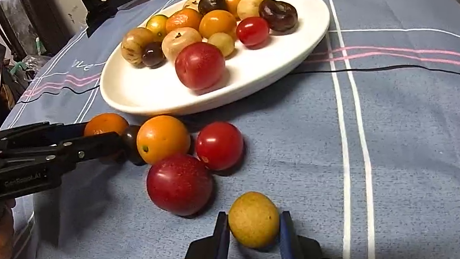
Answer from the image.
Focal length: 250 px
[request] In a depth map coloured red for near and blue for far, would the tan round fruit seen at (221,40) be redder than the green-yellow round fruit seen at (253,218)?
[reply] no
[request] Would the green-yellow round fruit seen at (253,218) need a longer hook than the tan round fruit seen at (221,40) to pull it in to the camera?
[reply] no
